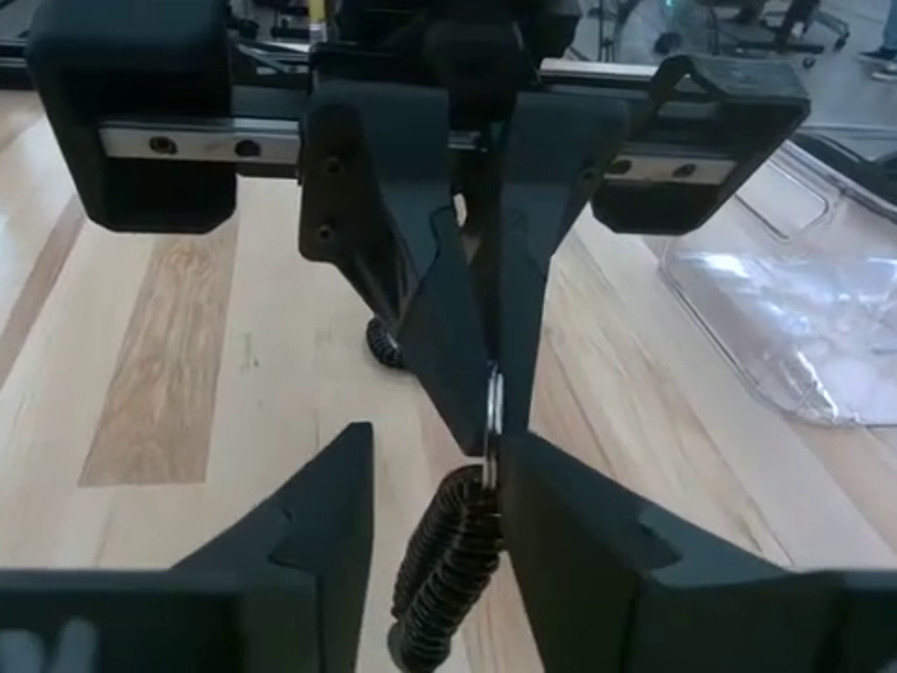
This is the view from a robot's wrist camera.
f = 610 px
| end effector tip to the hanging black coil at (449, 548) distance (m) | 0.02 |
